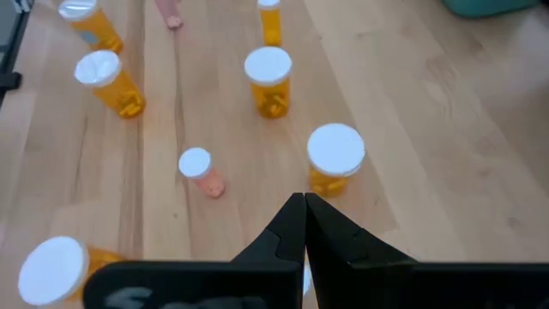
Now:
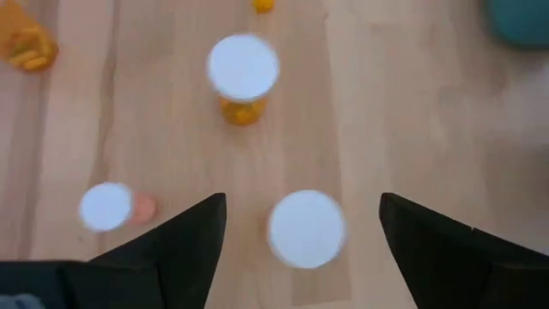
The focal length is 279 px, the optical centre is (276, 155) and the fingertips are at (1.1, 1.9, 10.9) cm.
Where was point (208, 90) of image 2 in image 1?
[245, 100]
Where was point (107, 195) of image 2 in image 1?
[195, 153]
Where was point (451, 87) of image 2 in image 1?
[434, 59]
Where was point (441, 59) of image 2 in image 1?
[418, 42]
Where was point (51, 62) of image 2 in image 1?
[142, 109]
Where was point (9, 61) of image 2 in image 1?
[119, 113]
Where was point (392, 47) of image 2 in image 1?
[377, 44]
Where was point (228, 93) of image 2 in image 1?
[261, 80]
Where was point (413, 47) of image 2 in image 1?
[394, 40]
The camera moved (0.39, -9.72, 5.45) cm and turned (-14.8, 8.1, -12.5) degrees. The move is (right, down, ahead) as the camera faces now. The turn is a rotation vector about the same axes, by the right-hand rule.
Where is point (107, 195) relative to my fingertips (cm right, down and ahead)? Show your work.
In image 1: (195, 153)
Lens distortion: small
Without the rotation = (195, 153) rotated by (14.8, -8.1, 12.5) degrees = (156, 53)
Disparity in y = 53 − 195 = -142 px
Pixels from centre = 53 − 155 = -102 px
Depth = (focal length × move down − pixels from centre × move ahead) ÷ disparity = (279 × (-9.72) − (-102) × 5.45) ÷ (-142) = (-2711.88 − (-555.9)) ÷ (-142) = -2155.98 ÷ (-142) = 15.2 cm
Right of the camera = (x − centre x) × depth ÷ focal length = (107 − 276) × 15.2 ÷ 279 = -9.2 cm
Down from the camera = (y − centre y) × depth ÷ focal length = (195 − 155) × 15.2 ÷ 279 = 2.2 cm
From the fingertips = (right, down, depth) − fingertips = (-9.2, 2.2, 15.2) − (1.1, 1.9, 10.9) = (-10.3, 0.3, 4.3) cm
Between the fingers? no
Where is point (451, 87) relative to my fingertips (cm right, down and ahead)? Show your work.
In image 1: (434, 59)
Lens distortion: small
Without the rotation = (434, 59) rotated by (14.8, -8.1, 12.5) degrees = (425, 16)
Disparity in y = 16 − 87 = -71 px
Pixels from centre = 16 − 155 = -139 px
Depth = (focal length × move down − pixels from centre × move ahead) ÷ disparity = (279 × (-9.72) − (-139) × 5.45) ÷ (-71) = (-2711.88 − (-757.55)) ÷ (-71) = -1954.33 ÷ (-71) = 27.5 cm
Right of the camera ≈ 17.5 cm
Down from the camera ≈ -6.7 cm
From the fingertips = (right, down, depth) − fingertips = (17.5, -6.7, 27.5) − (1.1, 1.9, 10.9) = (16.4, -8.6, 16.6) cm
Between the fingers? no
